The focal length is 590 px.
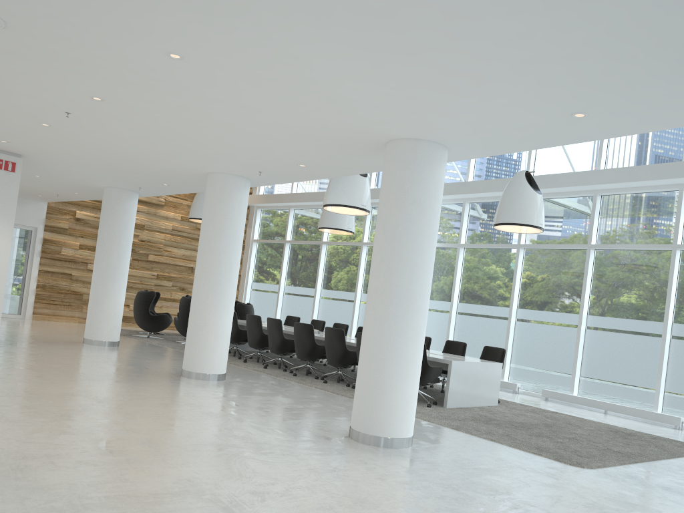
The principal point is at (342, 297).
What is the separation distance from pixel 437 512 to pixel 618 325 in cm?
863

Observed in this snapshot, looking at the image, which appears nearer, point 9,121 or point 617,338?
point 9,121

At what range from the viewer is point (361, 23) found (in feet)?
12.2

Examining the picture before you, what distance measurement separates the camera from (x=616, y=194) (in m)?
11.6

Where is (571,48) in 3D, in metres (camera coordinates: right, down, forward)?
(1.43, -1.55, 3.68)

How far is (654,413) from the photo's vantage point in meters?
10.3

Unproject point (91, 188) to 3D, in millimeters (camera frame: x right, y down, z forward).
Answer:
(-5115, -2226, 12113)

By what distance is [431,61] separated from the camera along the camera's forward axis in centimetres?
412

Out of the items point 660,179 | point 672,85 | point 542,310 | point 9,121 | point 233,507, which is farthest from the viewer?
point 542,310

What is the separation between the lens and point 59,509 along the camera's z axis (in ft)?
10.9

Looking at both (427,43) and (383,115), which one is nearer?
(427,43)

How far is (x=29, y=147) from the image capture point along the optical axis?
8.82 metres

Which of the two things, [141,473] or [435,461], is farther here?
[435,461]

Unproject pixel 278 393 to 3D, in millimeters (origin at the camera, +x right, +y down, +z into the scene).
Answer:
(-898, 1369, 8428)

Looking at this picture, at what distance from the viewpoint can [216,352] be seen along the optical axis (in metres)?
8.85

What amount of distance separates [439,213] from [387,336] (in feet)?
4.55

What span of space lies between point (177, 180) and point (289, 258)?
28.6ft

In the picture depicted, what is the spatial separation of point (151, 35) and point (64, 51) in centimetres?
102

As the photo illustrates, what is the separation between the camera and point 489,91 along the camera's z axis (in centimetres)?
451

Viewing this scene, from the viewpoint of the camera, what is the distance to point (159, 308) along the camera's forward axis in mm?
17741

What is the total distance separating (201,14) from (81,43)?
1336 mm

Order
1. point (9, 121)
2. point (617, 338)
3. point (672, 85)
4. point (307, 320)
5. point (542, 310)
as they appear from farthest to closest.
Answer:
point (307, 320) → point (542, 310) → point (617, 338) → point (9, 121) → point (672, 85)

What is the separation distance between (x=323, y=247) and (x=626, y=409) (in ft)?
31.1
